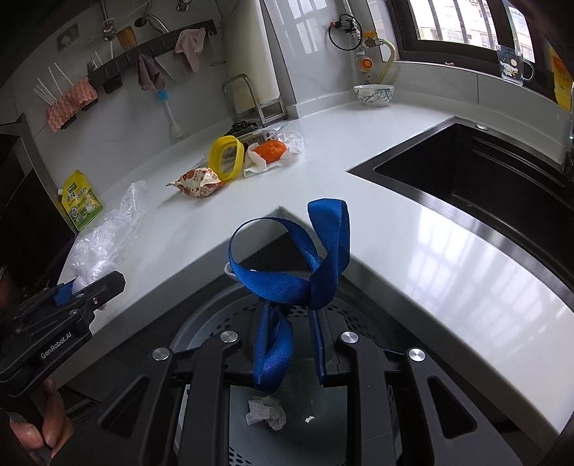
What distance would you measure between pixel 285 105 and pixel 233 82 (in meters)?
0.186

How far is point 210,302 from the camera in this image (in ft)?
0.797

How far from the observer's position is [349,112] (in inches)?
18.65

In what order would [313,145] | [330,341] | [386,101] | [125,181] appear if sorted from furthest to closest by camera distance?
[125,181] > [386,101] > [313,145] > [330,341]

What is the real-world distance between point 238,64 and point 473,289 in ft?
2.269

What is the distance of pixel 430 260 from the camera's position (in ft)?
0.452

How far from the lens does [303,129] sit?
0.427 m

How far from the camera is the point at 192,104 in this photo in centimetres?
56.0

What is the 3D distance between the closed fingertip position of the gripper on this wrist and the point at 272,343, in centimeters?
4.0

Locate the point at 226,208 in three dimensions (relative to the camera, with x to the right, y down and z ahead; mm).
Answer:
(-77, -44, 260)

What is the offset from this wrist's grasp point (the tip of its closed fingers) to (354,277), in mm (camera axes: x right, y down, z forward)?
(54, -9, 46)

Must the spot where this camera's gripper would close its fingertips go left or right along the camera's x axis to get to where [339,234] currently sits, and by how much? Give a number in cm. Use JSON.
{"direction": "right", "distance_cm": 1.9}

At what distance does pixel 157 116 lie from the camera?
519 millimetres

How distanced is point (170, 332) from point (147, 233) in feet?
0.485

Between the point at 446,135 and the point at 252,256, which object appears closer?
the point at 252,256

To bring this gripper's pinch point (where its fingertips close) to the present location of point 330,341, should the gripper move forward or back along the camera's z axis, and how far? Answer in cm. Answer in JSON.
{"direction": "back", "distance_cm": 5.2}

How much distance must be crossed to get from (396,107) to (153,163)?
0.753 meters

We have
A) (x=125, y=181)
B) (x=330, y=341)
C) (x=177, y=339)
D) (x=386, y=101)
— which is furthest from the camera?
(x=125, y=181)

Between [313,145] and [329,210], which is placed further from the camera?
[313,145]

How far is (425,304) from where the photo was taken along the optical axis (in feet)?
0.384

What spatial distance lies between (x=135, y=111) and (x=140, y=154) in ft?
0.490

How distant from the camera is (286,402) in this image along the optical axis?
315mm

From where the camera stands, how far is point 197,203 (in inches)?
11.67

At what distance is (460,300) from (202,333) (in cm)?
26.8

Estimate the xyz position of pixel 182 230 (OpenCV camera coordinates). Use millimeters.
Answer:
(-133, -17, 254)

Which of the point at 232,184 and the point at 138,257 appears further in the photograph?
the point at 232,184

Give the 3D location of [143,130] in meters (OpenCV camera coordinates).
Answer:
(-0.458, -0.360, 0.516)
